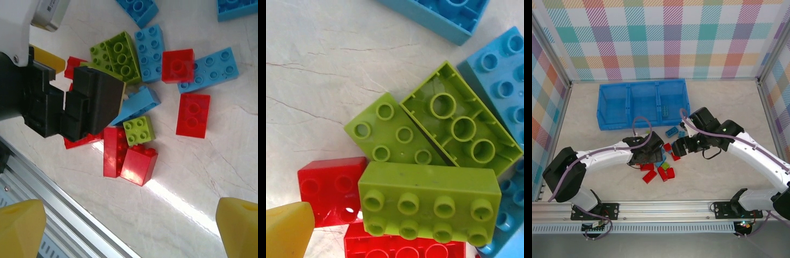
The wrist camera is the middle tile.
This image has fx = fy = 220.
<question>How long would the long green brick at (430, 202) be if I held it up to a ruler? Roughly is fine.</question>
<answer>6 cm end to end.</answer>
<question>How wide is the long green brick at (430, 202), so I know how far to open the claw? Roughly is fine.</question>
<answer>3 cm or so.</answer>
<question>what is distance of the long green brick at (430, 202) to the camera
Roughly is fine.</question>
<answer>Roughly 9 cm from the viewpoint.</answer>
